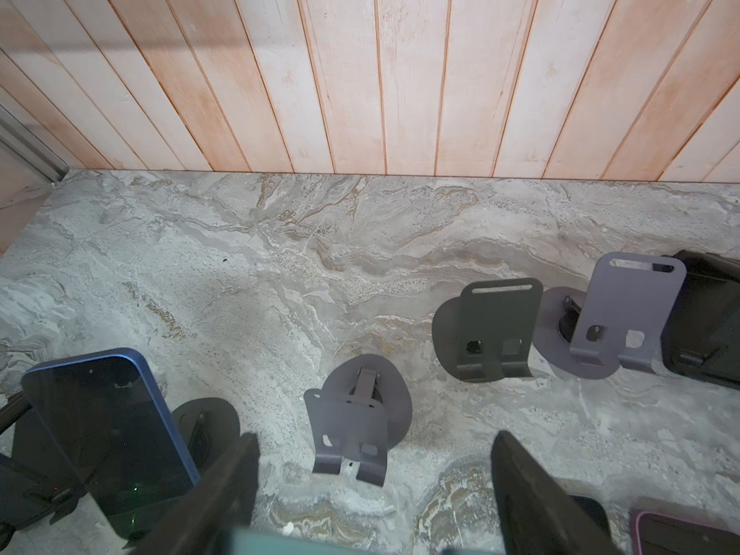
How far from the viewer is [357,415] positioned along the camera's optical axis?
21.1 cm

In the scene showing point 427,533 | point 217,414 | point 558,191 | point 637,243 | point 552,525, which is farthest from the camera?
point 558,191

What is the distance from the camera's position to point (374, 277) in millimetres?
353

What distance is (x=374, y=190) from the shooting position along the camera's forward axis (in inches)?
16.33

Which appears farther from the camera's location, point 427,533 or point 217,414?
point 217,414

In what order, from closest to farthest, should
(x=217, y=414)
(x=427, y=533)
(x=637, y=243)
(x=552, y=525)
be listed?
(x=552, y=525), (x=427, y=533), (x=217, y=414), (x=637, y=243)

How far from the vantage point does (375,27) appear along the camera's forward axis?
0.309m

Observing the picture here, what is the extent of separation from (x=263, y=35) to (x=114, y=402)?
1.137 ft

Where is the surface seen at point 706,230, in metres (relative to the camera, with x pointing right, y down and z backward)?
(0.366, -0.048, -0.327)

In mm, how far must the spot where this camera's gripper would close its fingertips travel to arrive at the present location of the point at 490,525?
214

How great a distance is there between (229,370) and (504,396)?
27.1 centimetres

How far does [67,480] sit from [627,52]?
62.4 centimetres

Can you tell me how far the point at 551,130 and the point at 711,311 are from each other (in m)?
0.229

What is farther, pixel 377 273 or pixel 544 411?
pixel 377 273

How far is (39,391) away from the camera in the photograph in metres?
0.196

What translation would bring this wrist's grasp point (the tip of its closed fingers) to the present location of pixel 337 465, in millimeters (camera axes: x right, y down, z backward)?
(-28, 88, -150)

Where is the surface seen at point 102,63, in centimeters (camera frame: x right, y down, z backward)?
(-33.0, -24.8, -38.8)

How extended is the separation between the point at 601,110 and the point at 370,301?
0.322 metres

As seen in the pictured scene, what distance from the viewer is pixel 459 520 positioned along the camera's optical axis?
244 millimetres

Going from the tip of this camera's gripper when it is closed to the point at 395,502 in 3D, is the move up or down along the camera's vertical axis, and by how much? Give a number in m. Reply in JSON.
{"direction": "down", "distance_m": 0.122}

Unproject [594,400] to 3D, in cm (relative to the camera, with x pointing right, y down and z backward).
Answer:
(19.9, 10.1, -27.0)

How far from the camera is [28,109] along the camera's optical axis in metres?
0.463

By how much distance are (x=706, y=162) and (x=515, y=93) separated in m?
0.252

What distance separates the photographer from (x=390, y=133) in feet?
1.303

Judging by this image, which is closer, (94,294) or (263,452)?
(263,452)

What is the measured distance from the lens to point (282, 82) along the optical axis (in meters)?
0.369

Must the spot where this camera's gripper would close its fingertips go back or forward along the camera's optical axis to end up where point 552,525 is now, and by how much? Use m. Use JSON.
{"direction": "back", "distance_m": 0.033}
